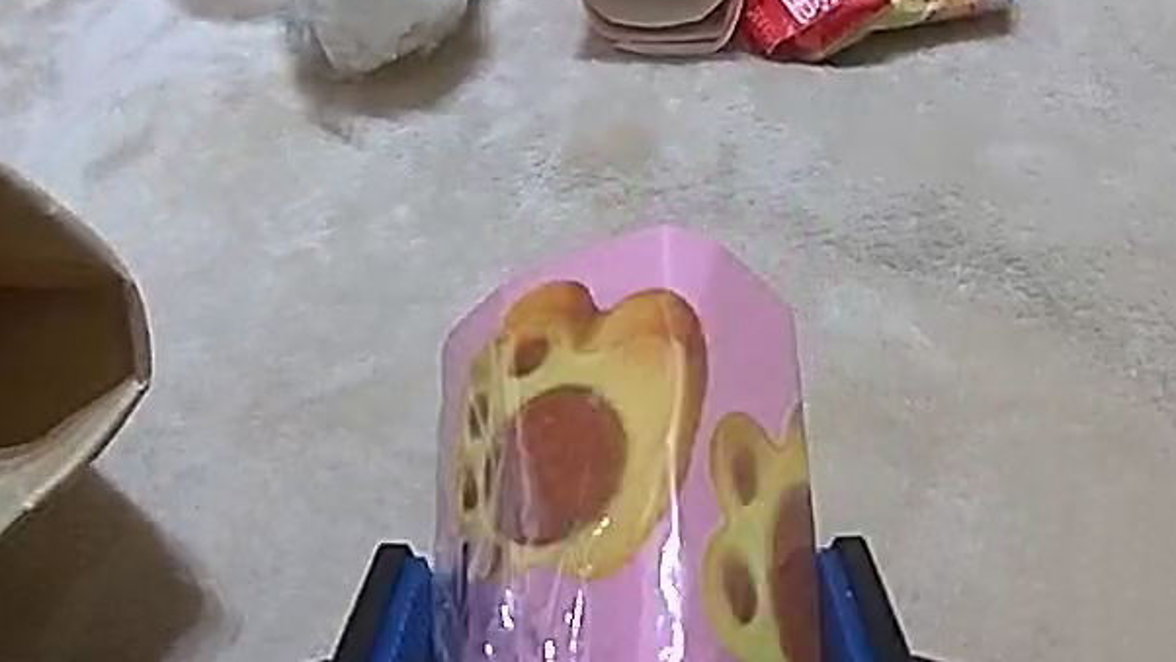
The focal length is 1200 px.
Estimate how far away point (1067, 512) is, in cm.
16.7
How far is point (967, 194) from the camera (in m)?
0.211
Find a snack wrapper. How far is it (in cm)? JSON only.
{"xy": [628, 528], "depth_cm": 10.3}
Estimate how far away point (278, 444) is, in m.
0.190
